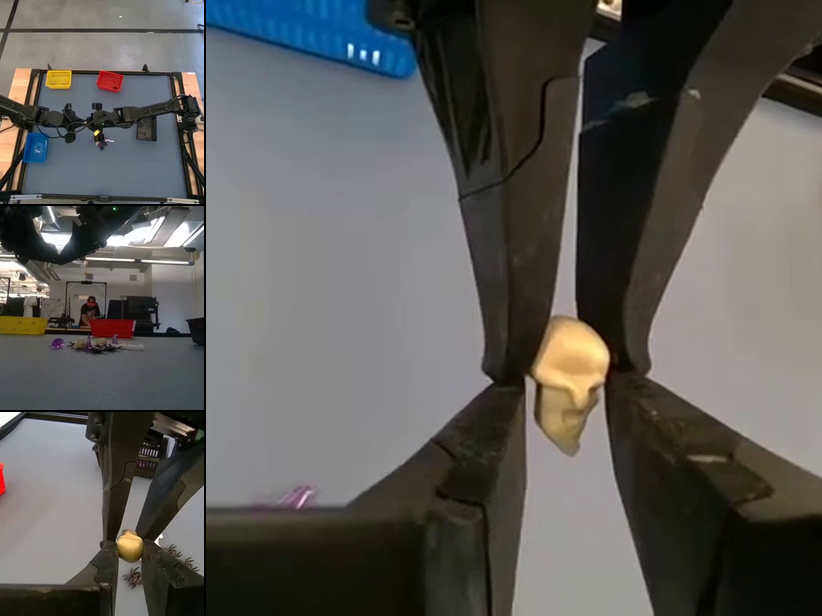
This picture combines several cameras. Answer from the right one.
Horizontally, the blue bin near (309, 33) is offset from the gripper to the left.
Measured from the fingertips, the pale tan skull near (567, 380) is 1.1 cm away.
For pointing at the blue bin near (309, 33), the required shift in the wrist image is up.
